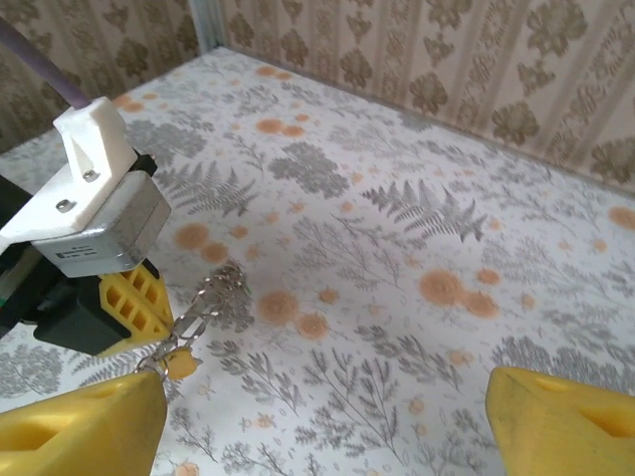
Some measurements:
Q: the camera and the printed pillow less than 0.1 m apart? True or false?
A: I can't tell, because I don't see any printed pillow.
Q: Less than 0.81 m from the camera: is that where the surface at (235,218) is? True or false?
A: true
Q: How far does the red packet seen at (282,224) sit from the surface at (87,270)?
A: I can't spot any red packet.
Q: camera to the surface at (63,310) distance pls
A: 0.202 m
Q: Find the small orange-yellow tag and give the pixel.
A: (180,365)
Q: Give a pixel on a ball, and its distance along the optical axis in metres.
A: There isn't a ball in this view.
